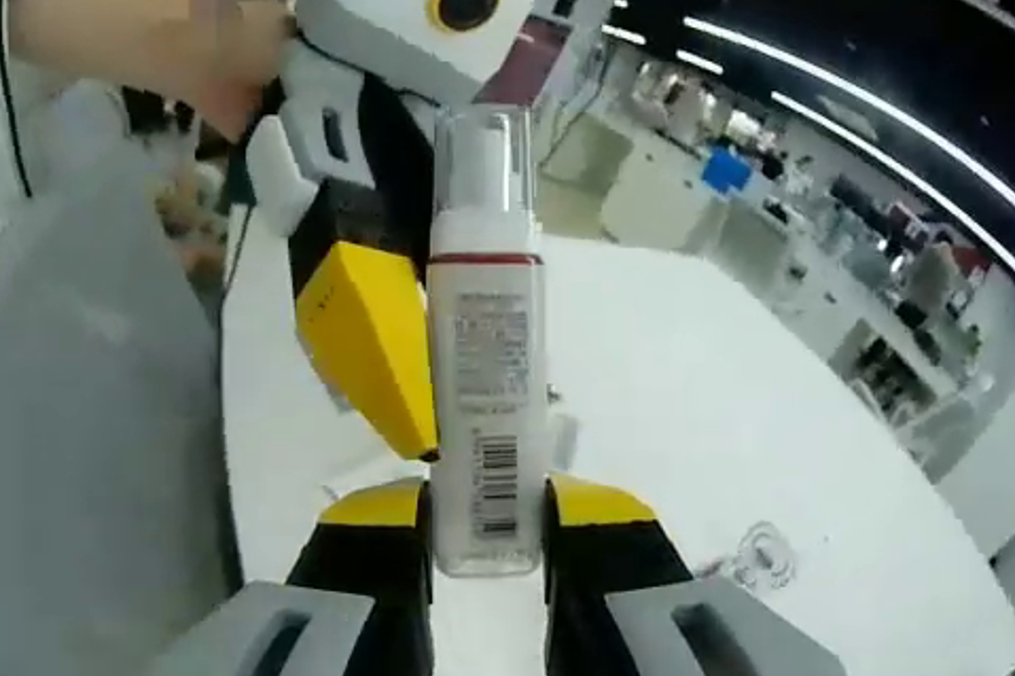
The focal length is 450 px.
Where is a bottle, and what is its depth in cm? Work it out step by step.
Pixel: (484, 280)
Opposite edges: (432, 342), (544, 339)
Size in the image = sqrt((544 - 432)**2 + (342 - 339)**2) = 112 px
Real size ~ 2.5 cm
Distance = focal length * real size / size in the image = 450 * 2.5 / 112 = 10.0 cm
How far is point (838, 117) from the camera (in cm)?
397.1
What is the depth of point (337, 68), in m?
0.14
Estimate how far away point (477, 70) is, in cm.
16.2
